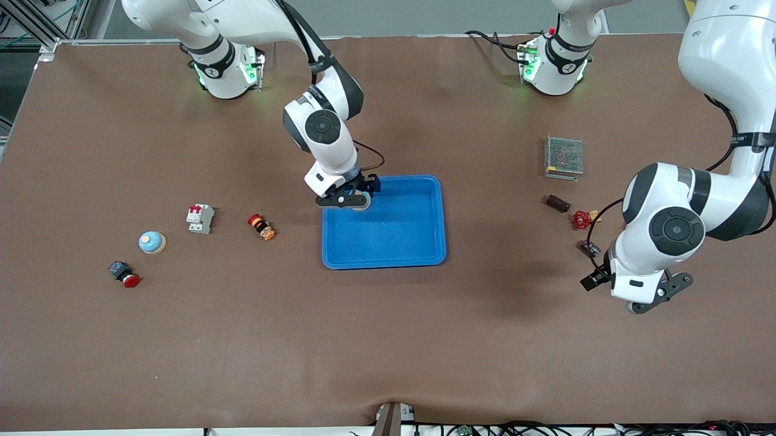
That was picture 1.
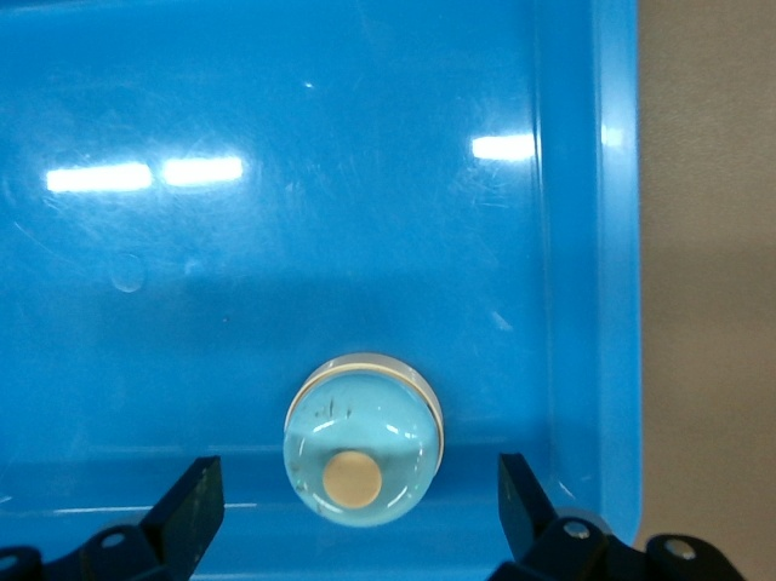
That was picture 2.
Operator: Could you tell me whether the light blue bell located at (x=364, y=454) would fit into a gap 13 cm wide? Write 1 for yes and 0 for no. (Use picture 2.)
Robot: 1
